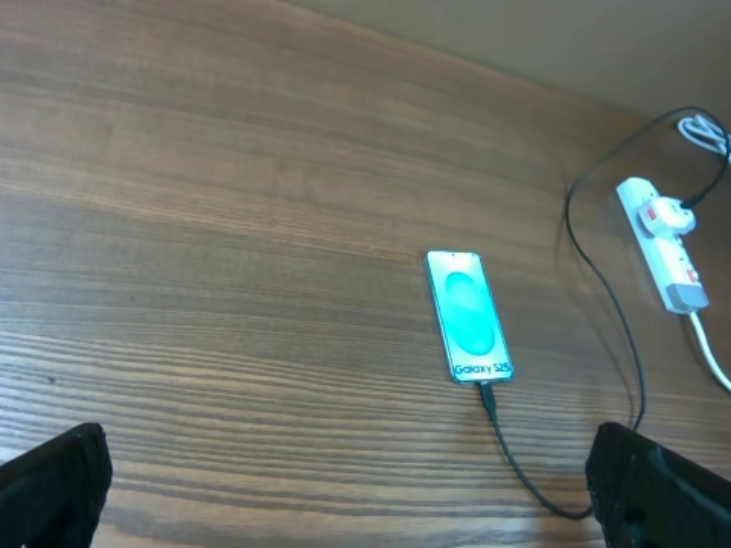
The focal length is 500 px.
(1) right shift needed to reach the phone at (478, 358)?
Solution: yes
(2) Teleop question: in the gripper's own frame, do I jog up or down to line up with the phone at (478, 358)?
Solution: down
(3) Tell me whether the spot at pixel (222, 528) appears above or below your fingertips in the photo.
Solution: below
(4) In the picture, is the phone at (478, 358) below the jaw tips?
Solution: no
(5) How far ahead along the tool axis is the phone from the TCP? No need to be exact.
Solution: 331mm
